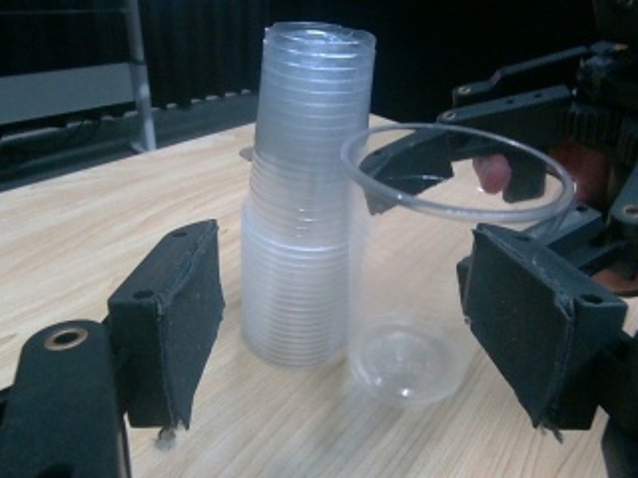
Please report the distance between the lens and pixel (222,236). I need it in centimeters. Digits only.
37.8

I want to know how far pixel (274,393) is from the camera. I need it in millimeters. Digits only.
248

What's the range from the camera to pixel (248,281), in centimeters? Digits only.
24.4

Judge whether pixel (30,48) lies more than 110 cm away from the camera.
Yep

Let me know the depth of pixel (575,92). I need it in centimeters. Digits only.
17.9

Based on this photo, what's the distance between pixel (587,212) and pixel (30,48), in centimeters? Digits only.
213.1

